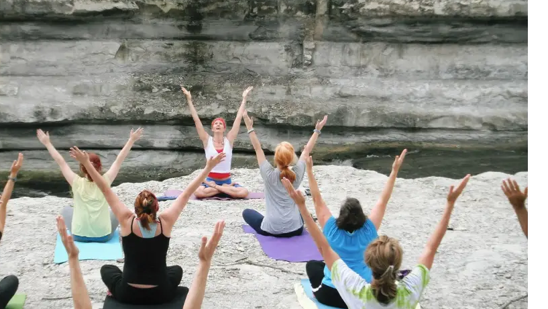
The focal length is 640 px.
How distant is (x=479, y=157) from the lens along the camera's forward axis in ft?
41.7

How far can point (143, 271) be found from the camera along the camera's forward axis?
4.81 meters

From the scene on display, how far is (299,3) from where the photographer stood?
13.1 meters

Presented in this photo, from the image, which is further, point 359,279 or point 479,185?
point 479,185

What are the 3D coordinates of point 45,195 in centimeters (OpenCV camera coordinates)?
(-413, 74, 1138)

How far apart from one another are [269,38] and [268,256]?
7.43 meters

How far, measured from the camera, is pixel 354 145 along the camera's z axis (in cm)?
1278

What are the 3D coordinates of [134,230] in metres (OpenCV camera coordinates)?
(-1.03, 0.56, 4.67)

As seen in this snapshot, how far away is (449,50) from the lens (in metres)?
12.9

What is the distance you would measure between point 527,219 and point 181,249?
3.78 m

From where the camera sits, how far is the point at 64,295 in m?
5.51

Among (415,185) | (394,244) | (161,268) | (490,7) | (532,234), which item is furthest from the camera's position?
(490,7)

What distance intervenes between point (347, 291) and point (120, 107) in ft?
31.3

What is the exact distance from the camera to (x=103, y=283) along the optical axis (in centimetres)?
559

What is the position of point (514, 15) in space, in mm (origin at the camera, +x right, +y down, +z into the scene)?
(4603, -2666, 12671)

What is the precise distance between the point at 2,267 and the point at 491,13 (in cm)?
1016

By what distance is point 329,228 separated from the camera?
16.4 feet

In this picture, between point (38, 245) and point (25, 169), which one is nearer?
point (38, 245)

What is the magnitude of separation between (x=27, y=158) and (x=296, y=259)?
7.13m

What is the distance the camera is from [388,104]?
1290cm

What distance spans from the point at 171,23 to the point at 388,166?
5185 millimetres

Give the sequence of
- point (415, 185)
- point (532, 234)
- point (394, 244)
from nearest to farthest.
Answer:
point (394, 244)
point (532, 234)
point (415, 185)

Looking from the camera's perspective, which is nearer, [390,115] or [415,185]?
[415,185]
